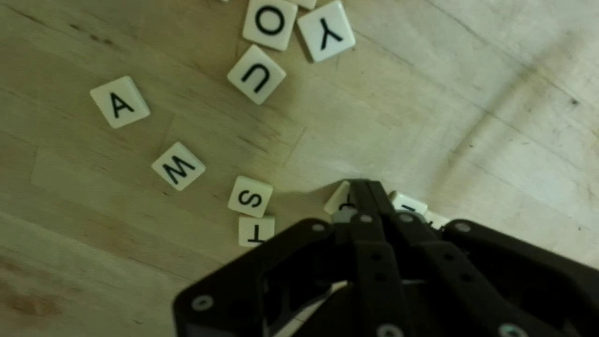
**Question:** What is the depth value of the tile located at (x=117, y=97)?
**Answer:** 0.149 metres

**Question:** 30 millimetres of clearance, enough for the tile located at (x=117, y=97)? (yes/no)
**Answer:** yes

